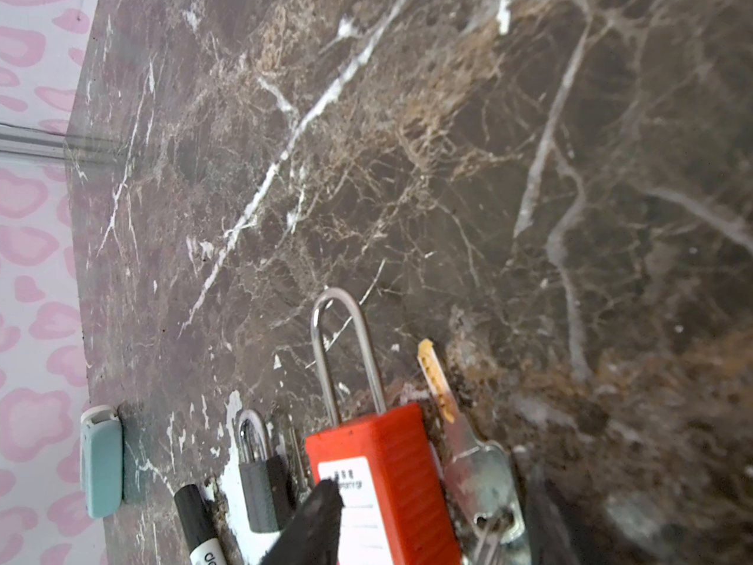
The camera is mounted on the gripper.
Operator: If the red padlock seen at 400,555 and the small black padlock seen at 263,474 were packed into a tray keeping their left-to-right order from the photo, which end would the red padlock seen at 400,555 go in, left or right?
Robot: right
Operator: Shifting the small black padlock seen at 263,474 which way, left or right in the camera view, would widen the horizontal gap between it and the key seen at 479,471?
Robot: left
